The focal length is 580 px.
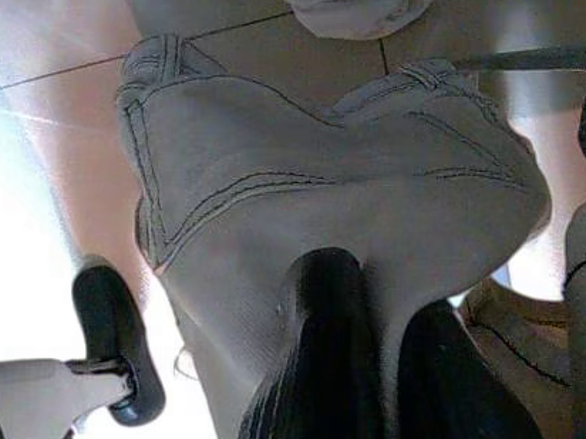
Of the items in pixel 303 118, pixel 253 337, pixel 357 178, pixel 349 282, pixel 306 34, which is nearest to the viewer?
pixel 349 282

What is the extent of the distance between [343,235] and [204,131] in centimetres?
6.9

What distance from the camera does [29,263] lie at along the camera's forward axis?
0.685 metres

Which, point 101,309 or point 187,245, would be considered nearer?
point 187,245

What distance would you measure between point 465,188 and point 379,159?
2.7cm

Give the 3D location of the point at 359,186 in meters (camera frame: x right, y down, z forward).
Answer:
(0.016, -0.008, 0.138)

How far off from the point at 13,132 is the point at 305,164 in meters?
0.623

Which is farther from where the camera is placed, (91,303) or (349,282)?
(91,303)

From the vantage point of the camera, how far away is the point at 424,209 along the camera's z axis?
0.121 metres

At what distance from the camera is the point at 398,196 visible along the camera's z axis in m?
0.130

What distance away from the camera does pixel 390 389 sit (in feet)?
0.223

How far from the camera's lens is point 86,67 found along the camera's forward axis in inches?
26.04

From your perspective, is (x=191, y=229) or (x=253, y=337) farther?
(x=191, y=229)

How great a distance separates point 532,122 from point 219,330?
554 millimetres

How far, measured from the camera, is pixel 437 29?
0.622m

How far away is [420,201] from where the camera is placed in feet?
0.414

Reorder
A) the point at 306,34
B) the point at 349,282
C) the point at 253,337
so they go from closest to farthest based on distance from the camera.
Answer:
the point at 349,282
the point at 253,337
the point at 306,34

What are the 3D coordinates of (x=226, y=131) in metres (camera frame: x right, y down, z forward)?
(-0.019, -0.025, 0.168)

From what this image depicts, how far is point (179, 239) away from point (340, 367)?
0.298 feet

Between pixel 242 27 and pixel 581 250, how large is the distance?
1.946 feet

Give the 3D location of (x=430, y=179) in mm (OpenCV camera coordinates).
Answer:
(33, -10, 138)

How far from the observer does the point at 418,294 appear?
8.2 cm

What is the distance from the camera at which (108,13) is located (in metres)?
0.657
